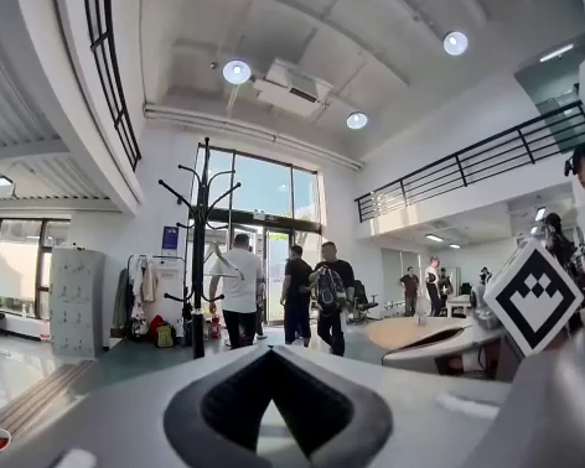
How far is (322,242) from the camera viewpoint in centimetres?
502.8

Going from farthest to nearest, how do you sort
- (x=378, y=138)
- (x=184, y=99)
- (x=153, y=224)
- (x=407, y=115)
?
1. (x=378, y=138)
2. (x=407, y=115)
3. (x=184, y=99)
4. (x=153, y=224)

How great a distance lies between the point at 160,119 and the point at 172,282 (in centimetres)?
356.5

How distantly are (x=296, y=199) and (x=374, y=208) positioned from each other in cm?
219.2

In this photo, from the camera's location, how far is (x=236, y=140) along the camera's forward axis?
14.007 feet

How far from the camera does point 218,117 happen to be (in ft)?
11.945

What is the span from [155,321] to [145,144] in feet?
11.858

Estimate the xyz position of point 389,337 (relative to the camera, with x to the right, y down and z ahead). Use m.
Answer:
(0.639, 0.645, 1.044)

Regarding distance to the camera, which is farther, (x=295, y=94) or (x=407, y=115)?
(x=407, y=115)

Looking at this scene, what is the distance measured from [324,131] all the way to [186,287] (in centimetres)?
553.8

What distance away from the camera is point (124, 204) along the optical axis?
7.609 ft

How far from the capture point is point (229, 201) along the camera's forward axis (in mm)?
4100

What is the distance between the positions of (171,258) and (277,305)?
8.398 ft

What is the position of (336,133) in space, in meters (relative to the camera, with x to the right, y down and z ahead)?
(1.422, -3.175, 5.583)

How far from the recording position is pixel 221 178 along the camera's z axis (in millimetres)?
4128

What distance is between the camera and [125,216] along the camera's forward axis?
267.5cm

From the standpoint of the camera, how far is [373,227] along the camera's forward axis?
4981mm

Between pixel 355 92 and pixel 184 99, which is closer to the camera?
pixel 184 99

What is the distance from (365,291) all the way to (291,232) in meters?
2.511

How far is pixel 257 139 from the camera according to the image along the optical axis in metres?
4.395

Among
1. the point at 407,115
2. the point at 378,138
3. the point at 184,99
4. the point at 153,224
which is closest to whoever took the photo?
the point at 153,224

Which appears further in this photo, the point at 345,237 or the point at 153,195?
the point at 345,237

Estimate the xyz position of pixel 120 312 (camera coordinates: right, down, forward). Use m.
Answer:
(-2.700, 1.220, 2.079)
